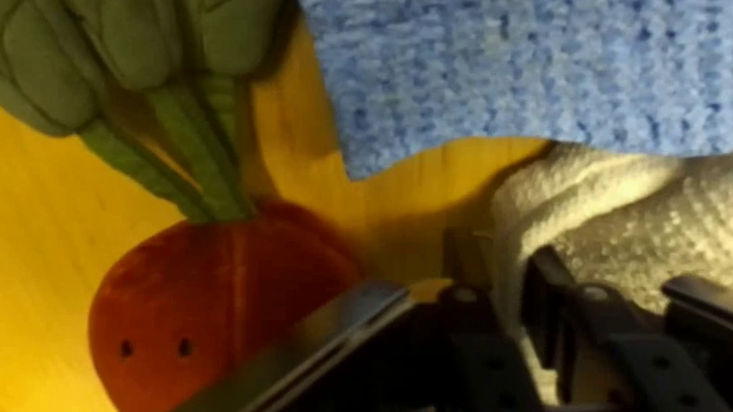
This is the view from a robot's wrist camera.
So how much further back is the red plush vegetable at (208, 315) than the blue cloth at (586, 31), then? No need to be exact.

The front-to-back separation from the blue cloth at (586, 31) back to the red plush vegetable at (208, 315) is 0.02 m.

